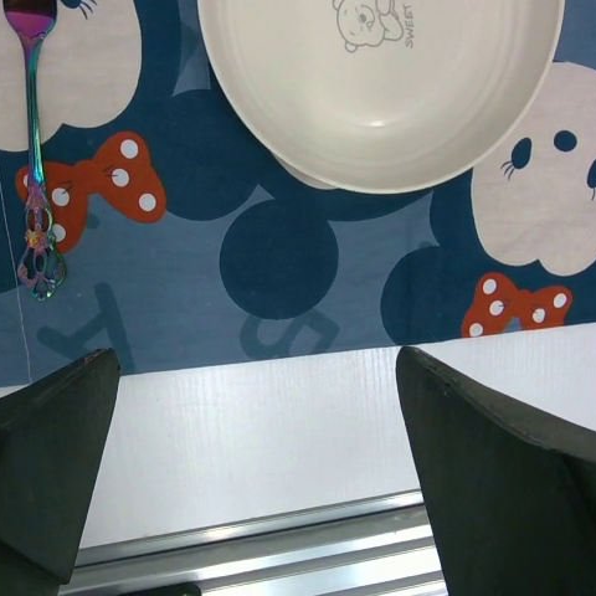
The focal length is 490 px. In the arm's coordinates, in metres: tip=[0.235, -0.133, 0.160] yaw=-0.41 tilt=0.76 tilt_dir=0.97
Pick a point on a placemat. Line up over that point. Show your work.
Placemat: at (209, 257)
Where the gripper would land: (216, 299)
Offset right in the picture ≈ -0.004 m
Offset up in the picture ≈ 0.024 m
Picture right, in the arm's axes = (cos(yaw), sin(yaw)) = (cos(-0.41), sin(-0.41)) = (0.917, -0.399)
Picture up, in the arm's axes = (-sin(yaw), cos(yaw)) = (0.399, 0.917)
Move = offset right × picture right + offset up × picture up = -0.004 × (0.917, -0.399) + 0.024 × (0.399, 0.917) = (0.006, 0.024) m
Target = tip + move = (0.235, -0.133) + (0.006, 0.024) = (0.241, -0.109) m
Distance to move = √(0.006² + 0.024²) = 0.025 m
Lined up to begin with (within 0.02 m)? 0.025 ≥ 0.02, so no
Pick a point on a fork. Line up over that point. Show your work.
Fork: at (31, 18)
Where the gripper would land: (216, 299)
Offset right in the picture ≈ -0.094 m
Offset up in the picture ≈ 0.151 m
Picture right, in the arm's axes = (cos(yaw), sin(yaw)) = (cos(-0.41), sin(-0.41)) = (0.917, -0.399)
Picture up, in the arm's axes = (-sin(yaw), cos(yaw)) = (0.399, 0.917)
Move = offset right × picture right + offset up × picture up = -0.094 × (0.917, -0.399) + 0.151 × (0.399, 0.917) = (-0.026, 0.176) m
Target = tip + move = (0.235, -0.133) + (-0.026, 0.176) = (0.209, 0.043) m
Distance to move = √((-0.026)² + 0.176²) = 0.178 m
Lined up to begin with (within 0.02 m)? 0.178 ≥ 0.02, so no
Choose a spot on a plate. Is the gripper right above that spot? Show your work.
Plate: at (376, 96)
Where the gripper would land: (216, 299)
Offset right in the picture ≈ 0.095 m
Offset up in the picture ≈ 0.118 m
Picture right, in the arm's axes = (cos(yaw), sin(yaw)) = (cos(-0.41), sin(-0.41)) = (0.917, -0.399)
Picture up, in the arm's axes = (-sin(yaw), cos(yaw)) = (0.399, 0.917)
Move = offset right × picture right + offset up × picture up = 0.095 × (0.917, -0.399) + 0.118 × (0.399, 0.917) = (0.134, 0.070) m
Target = tip + move = (0.235, -0.133) + (0.134, 0.070) = (0.369, -0.063) m
Distance to move = √(0.134² + 0.070²) = 0.151 m
Lined up (within 0.02 m)? 0.151 ≥ 0.02, so no
